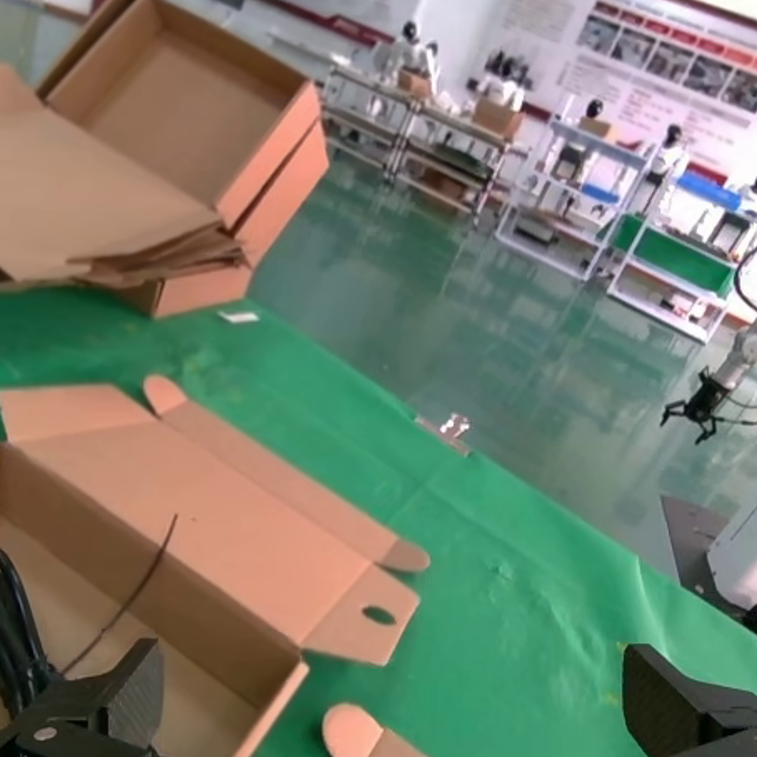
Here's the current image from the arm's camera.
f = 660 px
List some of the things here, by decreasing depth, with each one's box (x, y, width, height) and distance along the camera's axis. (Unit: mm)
1. metal rolling cart: [323, 65, 96, 115], 6064 mm
2. open cardboard box: [399, 68, 35, 32], 5908 mm
3. metal rolling cart: [394, 103, 120, 119], 5851 mm
4. metal rolling cart: [495, 120, 159, 162], 5710 mm
5. open cardboard box: [472, 98, 52, 44], 5620 mm
6. open cardboard box: [579, 117, 38, 25], 5436 mm

